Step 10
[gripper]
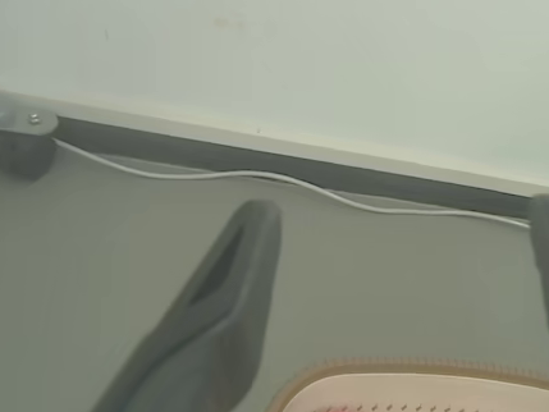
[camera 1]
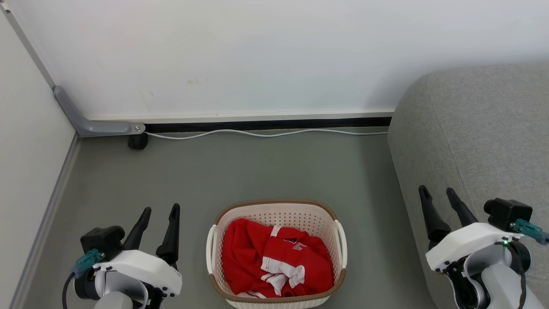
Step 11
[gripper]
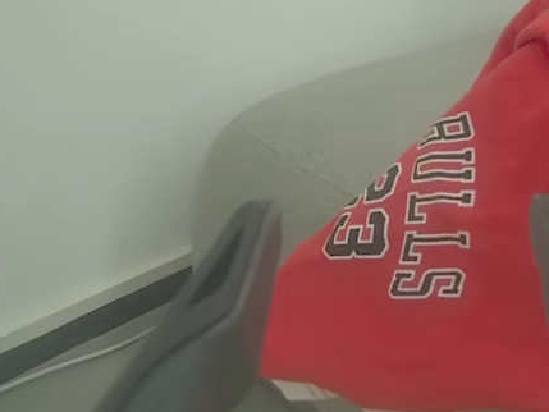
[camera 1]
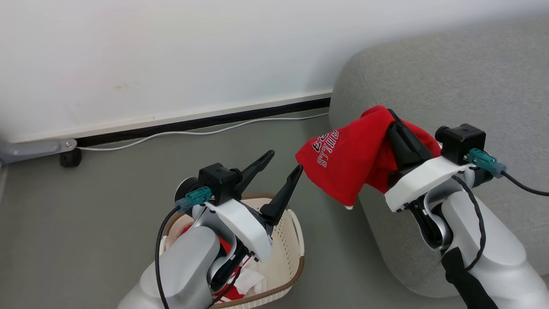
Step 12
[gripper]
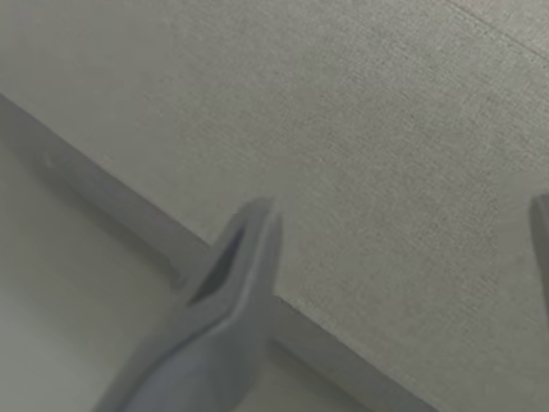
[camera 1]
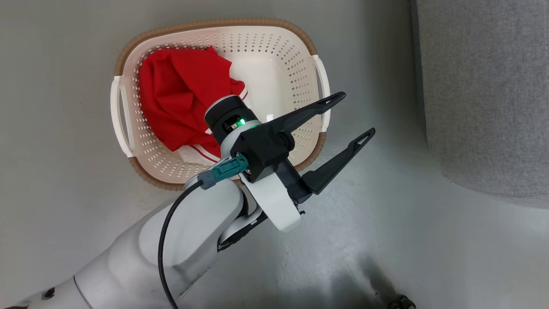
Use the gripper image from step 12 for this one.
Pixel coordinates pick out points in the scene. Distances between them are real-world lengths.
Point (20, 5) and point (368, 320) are 287 millimeters apart.
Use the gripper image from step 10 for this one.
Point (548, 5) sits 651 millimeters from the camera.
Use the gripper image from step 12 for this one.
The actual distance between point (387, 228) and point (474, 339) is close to 74 millimeters.
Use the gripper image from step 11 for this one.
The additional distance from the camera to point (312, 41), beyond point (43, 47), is 218 millimeters.
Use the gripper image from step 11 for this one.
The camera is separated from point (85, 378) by 832 millimeters.
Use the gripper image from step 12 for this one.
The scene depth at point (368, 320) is 346 millimeters.
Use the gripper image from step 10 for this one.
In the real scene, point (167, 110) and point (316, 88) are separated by 187 millimeters, point to point.
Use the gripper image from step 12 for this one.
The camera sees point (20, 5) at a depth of 418 millimeters.
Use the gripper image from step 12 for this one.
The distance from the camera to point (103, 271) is 570 millimeters.
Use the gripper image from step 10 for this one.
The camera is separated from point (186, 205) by 806 millimeters.
